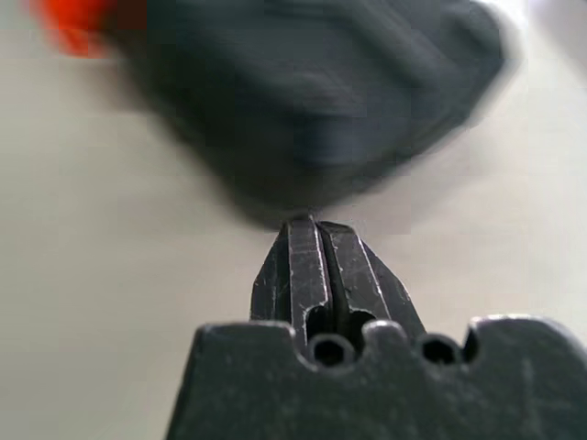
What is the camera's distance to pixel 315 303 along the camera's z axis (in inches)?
2.57

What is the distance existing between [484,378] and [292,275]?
0.117 feet

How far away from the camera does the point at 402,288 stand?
0.07 meters

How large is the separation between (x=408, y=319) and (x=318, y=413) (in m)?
0.02

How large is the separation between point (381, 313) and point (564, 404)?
0.088 feet

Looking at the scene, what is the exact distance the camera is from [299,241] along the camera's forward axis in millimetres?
82

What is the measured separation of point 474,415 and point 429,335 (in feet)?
0.05

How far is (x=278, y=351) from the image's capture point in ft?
0.19

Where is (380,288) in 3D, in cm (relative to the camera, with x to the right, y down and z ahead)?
(1.7, 1.4, 6.9)

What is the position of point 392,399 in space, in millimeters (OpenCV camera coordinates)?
(15, 26, 51)

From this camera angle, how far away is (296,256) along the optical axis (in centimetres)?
7.6

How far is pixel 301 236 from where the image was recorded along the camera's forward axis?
86 millimetres

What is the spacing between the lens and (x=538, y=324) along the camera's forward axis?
6.1cm

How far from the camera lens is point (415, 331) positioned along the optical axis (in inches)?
2.49

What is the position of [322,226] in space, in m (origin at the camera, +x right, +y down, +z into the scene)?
(0.009, 0.003, 0.100)

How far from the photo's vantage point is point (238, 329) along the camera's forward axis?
6.0 cm
